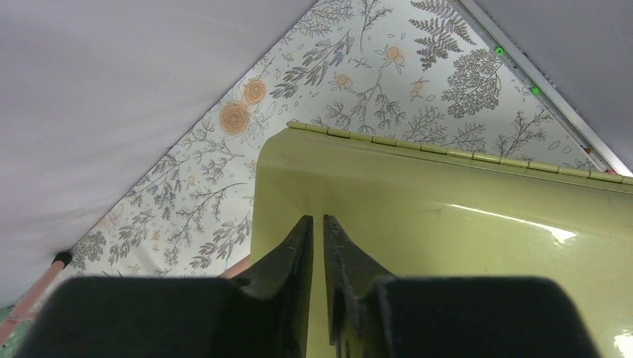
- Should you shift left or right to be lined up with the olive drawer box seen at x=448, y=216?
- Right.
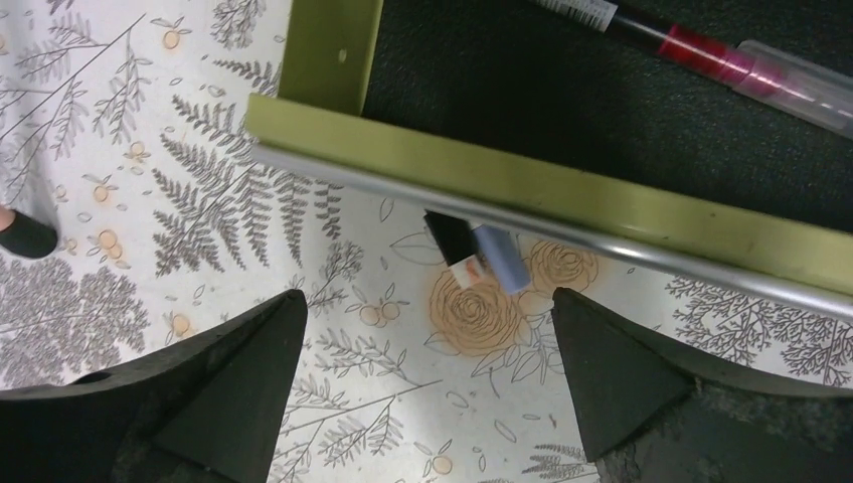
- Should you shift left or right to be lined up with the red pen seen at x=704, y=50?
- Right.
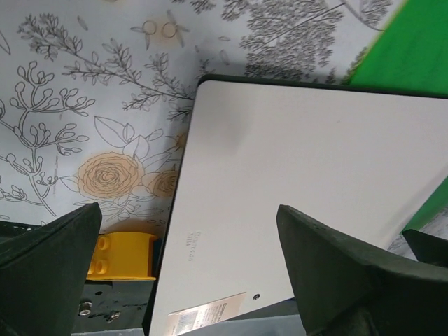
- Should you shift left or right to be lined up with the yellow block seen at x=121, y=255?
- Left.
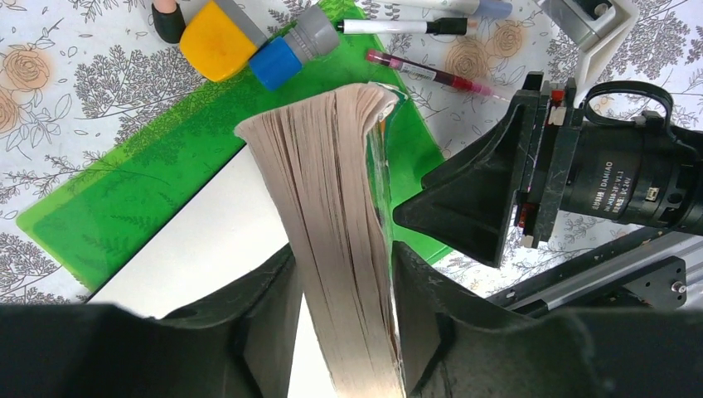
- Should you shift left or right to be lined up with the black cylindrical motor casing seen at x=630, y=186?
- Right.
